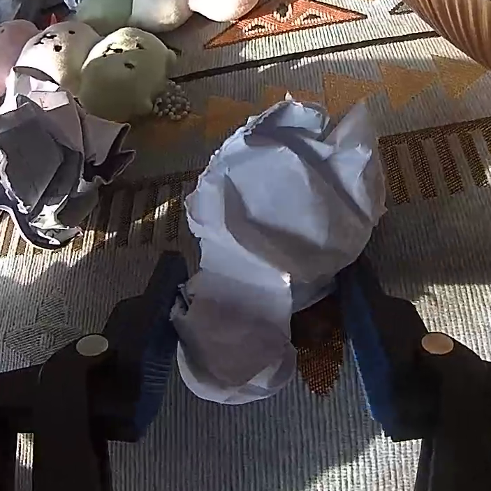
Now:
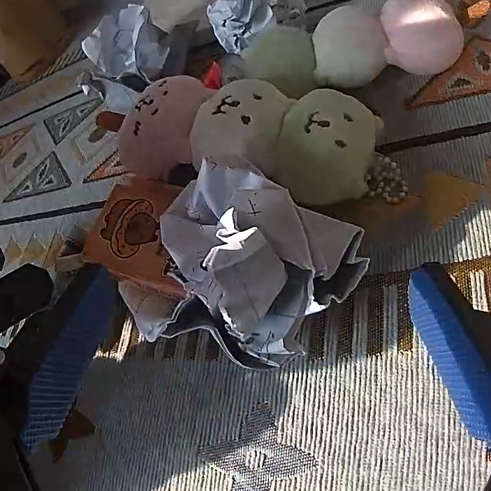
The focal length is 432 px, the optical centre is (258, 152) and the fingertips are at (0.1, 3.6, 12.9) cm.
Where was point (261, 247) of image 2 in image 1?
[31, 119]
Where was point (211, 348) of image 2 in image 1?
[21, 242]
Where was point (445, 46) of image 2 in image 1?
out of view
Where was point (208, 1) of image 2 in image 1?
out of view
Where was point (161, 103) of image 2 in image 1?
out of view
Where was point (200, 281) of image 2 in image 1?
out of view
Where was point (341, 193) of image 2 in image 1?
[129, 109]
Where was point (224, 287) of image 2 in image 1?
[7, 158]
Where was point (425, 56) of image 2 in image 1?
[223, 4]
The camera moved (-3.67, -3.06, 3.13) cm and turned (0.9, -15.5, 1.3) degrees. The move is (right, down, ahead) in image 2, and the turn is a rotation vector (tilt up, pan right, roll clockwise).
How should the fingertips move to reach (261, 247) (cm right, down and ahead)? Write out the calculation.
Match in image 1: (31, 119)
Lens distortion: large, but it mostly cancels out here
Without the rotation = (31, 119) rotated by (-0.9, 15.5, -1.3) degrees = (164, 132)
Parallax in y = 132 - 247 = -115 px
Pixels from centre = 132 - 152 = -20 px
Depth = (focal length × move down - pixels from centre × move ahead) / parallax = (432 × (-3.06) - (-20) × 3.13) / (-115) = (-1321.92 - (-62.6)) / (-115) = -1259.32 / (-115) = 11.0 cm
Right of the camera = (x - centre x) × depth / focal length = (261 - 258) × 11.0 / 432 = 0.1 cm
Down from the camera = (y - centre y) × depth / focal length = (247 - 152) × 11.0 / 432 = 2.4 cm
From the fingertips = (right, down, depth) - fingertips = (0.1, 2.4, 11.0) - (0.1, 3.6, 12.9) = (0.0, -1.2, -1.9) cm
Would closing now pinch that exact spot? maybe
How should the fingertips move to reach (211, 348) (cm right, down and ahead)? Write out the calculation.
Match in image 1: (21, 242)
Lens distortion: large, but it mostly cancels out here
Without the rotation = (21, 242) rotated by (-0.9, 15.5, -1.3) degrees = (158, 243)
Parallax in y = 243 - 348 = -105 px
Pixels from centre = 243 - 152 = 91 px
Depth = (focal length × move down - pixels from centre × move ahead) / parallax = (432 × (-3.06) - 91 × 3.13) / (-105) = (-1321.92 - 284.83) / (-105) = -1606.75 / (-105) = 15.3 cm
Right of the camera ≈ -1.8 cm
Down from the camera ≈ 7.5 cm
From the fingertips = (right, down, depth) - fingertips = (-1.8, 7.5, 15.3) - (0.1, 3.6, 12.9) = (-1.9, 3.9, 2.4) cm
Would closing now pinch that exact spot? no
